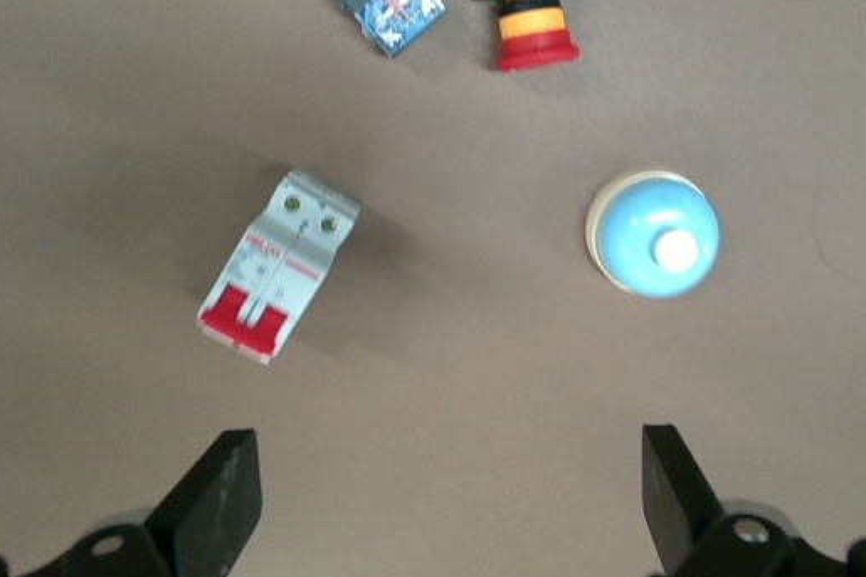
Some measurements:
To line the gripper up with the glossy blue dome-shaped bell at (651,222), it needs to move nine centimetres right.
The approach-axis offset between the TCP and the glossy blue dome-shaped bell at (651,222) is fourteen centimetres.
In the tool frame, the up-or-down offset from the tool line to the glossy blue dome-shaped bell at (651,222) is three centimetres up.
